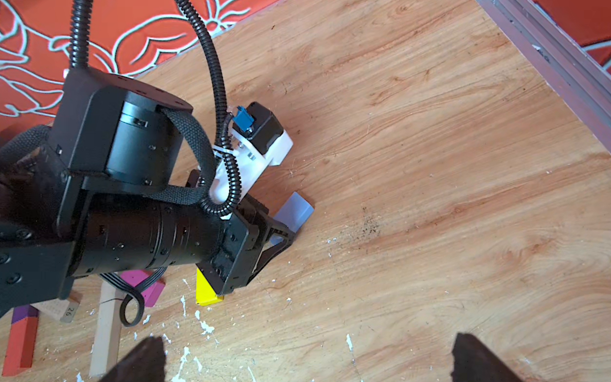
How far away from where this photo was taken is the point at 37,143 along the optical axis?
8.29 inches

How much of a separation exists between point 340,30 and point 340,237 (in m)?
0.310

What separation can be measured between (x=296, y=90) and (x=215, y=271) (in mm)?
284

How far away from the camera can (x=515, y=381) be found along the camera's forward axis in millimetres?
76

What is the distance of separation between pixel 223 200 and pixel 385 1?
1.340 ft

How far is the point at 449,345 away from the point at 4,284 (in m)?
0.318

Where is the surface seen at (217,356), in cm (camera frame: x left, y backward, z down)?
(9.4, -36.5, 16.4)

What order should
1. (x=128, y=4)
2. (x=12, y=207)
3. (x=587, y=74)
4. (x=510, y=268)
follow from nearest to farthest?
(x=12, y=207) → (x=510, y=268) → (x=587, y=74) → (x=128, y=4)

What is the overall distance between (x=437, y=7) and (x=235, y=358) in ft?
1.627

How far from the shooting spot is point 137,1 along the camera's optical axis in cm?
55.8

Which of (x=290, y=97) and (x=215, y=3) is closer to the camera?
(x=290, y=97)

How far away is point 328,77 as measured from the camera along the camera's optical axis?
1.526 ft

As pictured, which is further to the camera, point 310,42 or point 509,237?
point 310,42

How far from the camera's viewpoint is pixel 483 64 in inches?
15.36

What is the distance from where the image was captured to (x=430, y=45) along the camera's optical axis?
16.81 inches

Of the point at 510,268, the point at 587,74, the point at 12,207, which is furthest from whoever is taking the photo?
the point at 587,74

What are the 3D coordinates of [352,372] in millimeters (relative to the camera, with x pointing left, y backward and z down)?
(-44, -315, 155)

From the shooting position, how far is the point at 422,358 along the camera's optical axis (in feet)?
0.986

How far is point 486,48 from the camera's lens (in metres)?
0.397

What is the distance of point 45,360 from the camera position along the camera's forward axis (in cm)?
44.1

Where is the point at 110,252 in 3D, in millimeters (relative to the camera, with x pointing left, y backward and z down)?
(124, -212, 35)

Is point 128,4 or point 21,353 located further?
point 128,4

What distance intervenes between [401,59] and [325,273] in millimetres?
285
